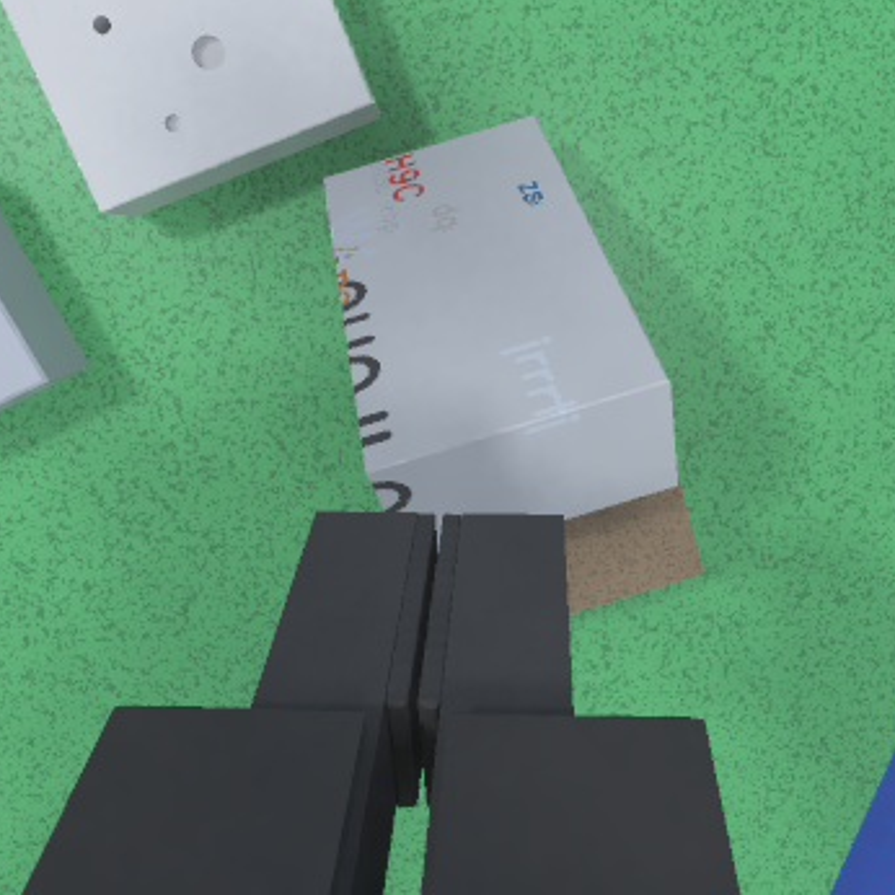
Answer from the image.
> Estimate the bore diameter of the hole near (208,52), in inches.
~0.3 inches
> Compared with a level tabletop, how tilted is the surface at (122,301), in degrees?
~0°
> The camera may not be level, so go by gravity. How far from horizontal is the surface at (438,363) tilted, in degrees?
~53°
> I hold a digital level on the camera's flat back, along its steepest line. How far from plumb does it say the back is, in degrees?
~77°
